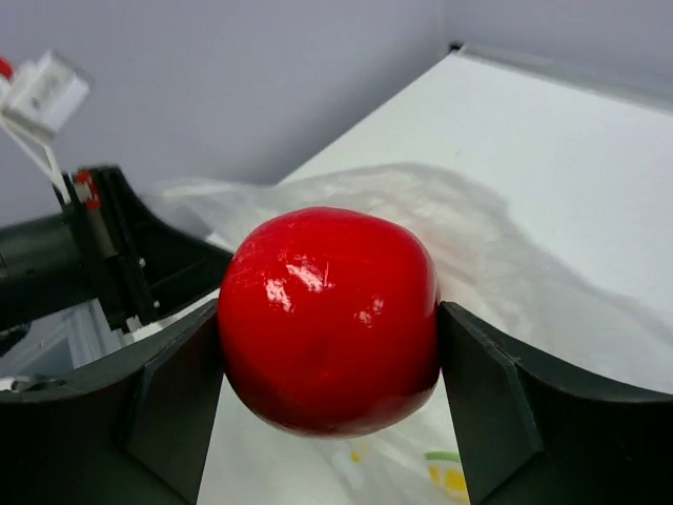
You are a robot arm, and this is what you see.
Input: Let me know whether the red fruit seen at (x=326, y=316) exceeds 9cm in width.
a. Yes b. No
Output: b. No
